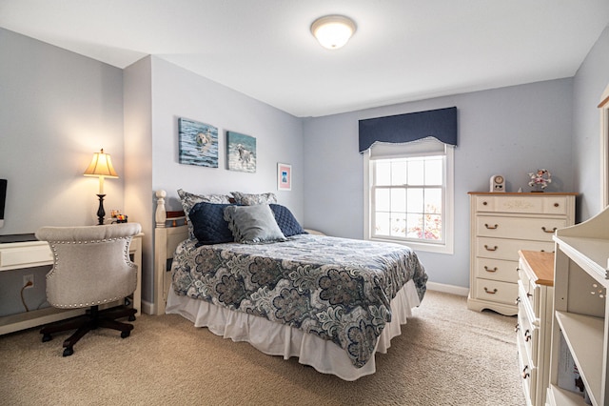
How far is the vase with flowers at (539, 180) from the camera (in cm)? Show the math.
Endpoints: (528, 180), (551, 180)
Actual span ≈ 24.1 cm
Apparent span = 551 - 528 = 23 px
Focal length ≈ 290 px
Depth = focal length × actual span / apparent span = 290 × 24.1 / 23 = 303.9 cm
